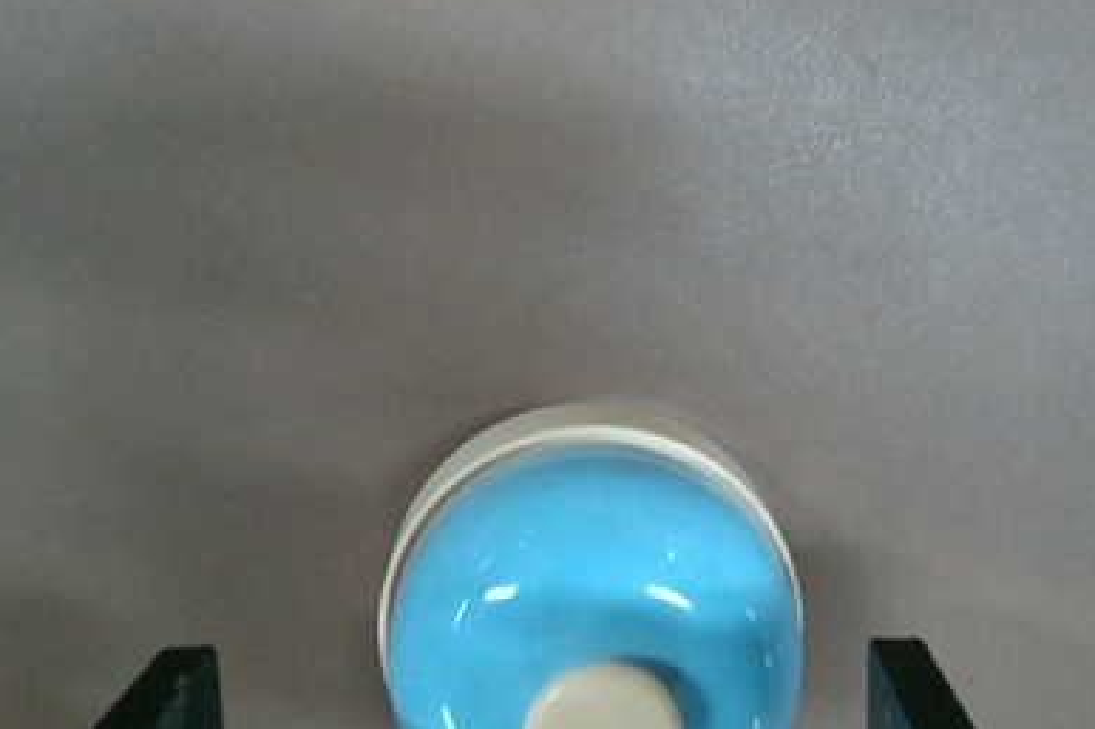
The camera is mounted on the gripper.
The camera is 0.168 m above the table.
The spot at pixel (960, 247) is 0.000 m above the table.
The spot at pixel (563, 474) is 0.020 m above the table.
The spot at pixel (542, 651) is 0.035 m above the table.
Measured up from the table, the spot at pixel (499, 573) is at 0.030 m.
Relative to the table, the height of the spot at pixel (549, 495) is 0.024 m.
